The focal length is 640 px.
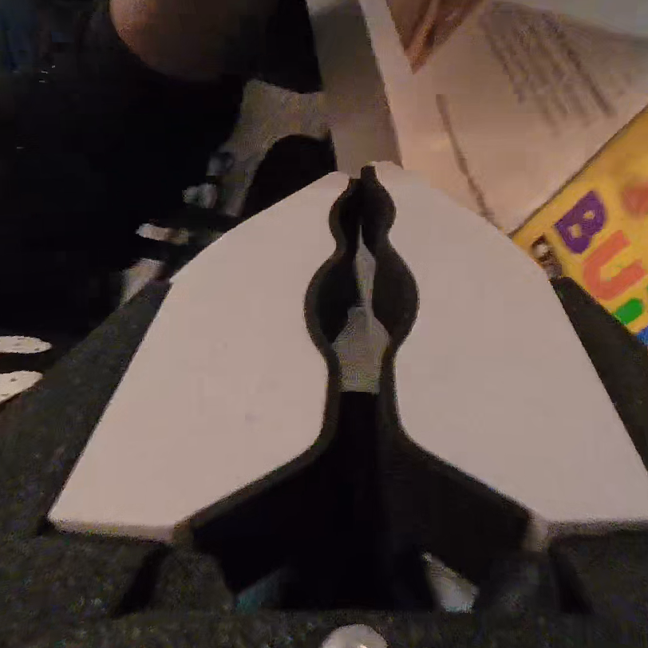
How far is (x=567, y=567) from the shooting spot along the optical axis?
63 mm

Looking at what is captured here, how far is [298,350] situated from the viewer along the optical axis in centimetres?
8.5

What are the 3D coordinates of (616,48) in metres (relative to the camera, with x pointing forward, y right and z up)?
(0.137, 0.067, 0.065)

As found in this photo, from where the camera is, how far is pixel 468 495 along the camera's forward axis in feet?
0.227

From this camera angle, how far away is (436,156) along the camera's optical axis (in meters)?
0.192

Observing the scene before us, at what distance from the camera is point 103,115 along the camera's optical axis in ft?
0.974

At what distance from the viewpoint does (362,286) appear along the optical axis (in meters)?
0.216

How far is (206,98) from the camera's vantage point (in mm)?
298

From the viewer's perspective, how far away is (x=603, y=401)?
0.251 feet

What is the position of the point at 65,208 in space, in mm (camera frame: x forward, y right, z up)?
(321, -128, 61)

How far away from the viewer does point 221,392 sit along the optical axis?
81 mm
